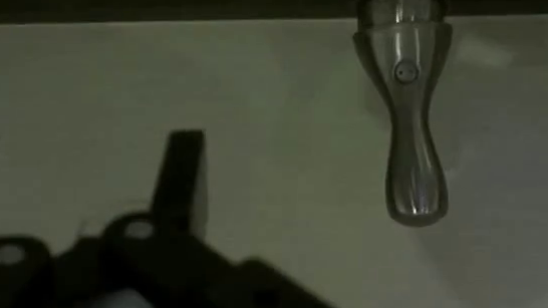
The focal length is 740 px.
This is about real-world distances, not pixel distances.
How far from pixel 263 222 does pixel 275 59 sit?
0.11 meters

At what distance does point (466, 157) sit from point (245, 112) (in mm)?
146

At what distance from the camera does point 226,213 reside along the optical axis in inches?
19.29

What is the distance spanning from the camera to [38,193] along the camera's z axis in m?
0.51

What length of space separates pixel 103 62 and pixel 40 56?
49mm

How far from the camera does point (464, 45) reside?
1.537 ft

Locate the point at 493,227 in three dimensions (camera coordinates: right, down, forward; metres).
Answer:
(0.135, 0.044, 0.460)

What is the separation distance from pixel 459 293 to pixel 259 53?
0.653ft

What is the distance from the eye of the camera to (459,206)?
0.46 m

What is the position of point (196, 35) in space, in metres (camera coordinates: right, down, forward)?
(-0.054, -0.082, 0.503)

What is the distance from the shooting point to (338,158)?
48.2 centimetres

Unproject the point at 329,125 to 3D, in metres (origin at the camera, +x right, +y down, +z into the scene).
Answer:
(0.037, -0.019, 0.484)

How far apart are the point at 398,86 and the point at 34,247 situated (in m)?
0.26

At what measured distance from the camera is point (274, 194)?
48.6 centimetres

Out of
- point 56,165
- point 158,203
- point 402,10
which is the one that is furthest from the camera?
point 56,165

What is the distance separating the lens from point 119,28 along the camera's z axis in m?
0.51

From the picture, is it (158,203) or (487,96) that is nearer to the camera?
(158,203)

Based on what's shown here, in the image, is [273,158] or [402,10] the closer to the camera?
[402,10]

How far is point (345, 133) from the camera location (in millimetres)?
482

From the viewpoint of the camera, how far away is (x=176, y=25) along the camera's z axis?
19.94 inches

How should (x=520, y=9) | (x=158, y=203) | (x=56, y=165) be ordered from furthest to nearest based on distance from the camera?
(x=56, y=165)
(x=520, y=9)
(x=158, y=203)
